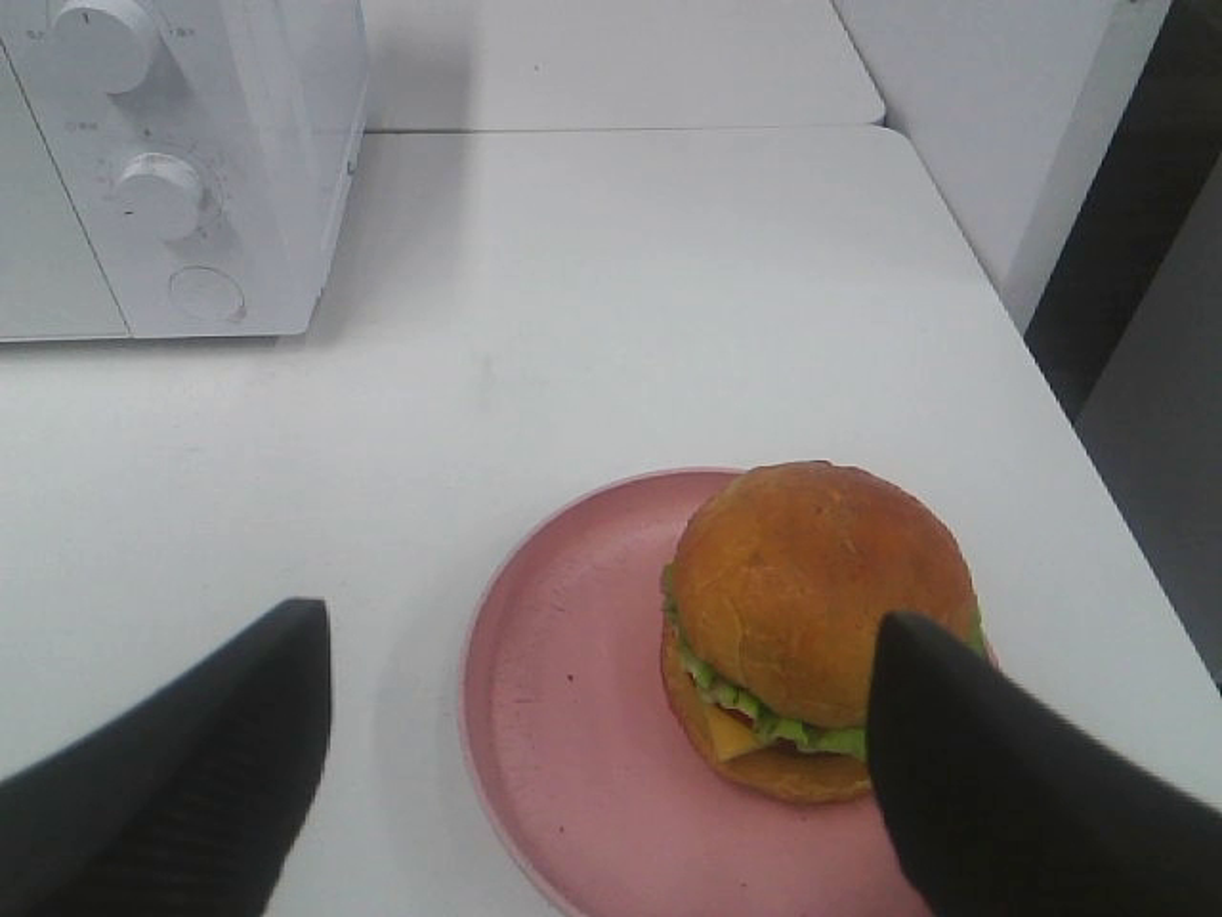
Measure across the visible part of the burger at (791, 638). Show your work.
True size ≈ 11.6 cm
Endpoints: (697, 747), (915, 498)
Size in the image = √((915 − 697)² + (747 − 498)²) = 331 px
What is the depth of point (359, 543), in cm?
43.7
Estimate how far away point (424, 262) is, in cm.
58.1
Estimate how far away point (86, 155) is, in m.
0.430
